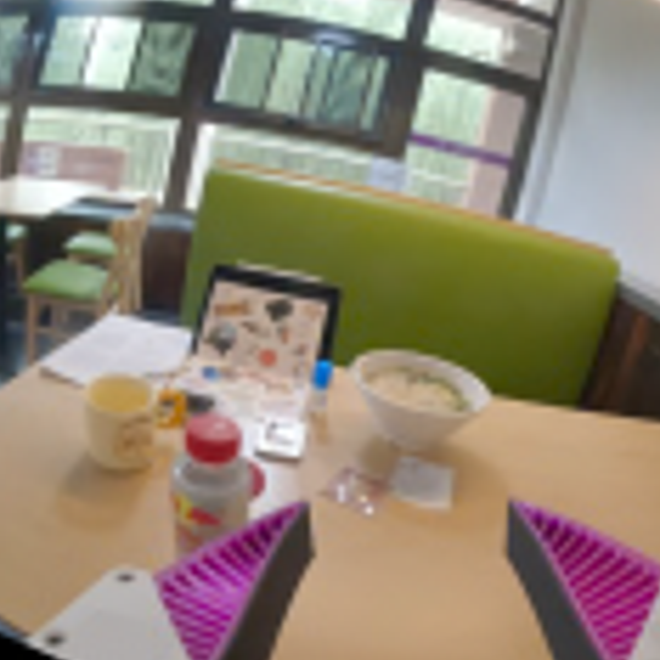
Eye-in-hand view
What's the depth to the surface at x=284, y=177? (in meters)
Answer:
1.366 m.
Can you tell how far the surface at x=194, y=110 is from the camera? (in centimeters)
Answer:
286.2 cm.
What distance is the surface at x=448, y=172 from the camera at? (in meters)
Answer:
3.087 m.
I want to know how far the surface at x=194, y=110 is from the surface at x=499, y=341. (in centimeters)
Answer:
246.9 cm.
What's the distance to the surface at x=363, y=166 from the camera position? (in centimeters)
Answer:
304.6 cm.
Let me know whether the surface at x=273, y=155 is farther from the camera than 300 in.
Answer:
No.
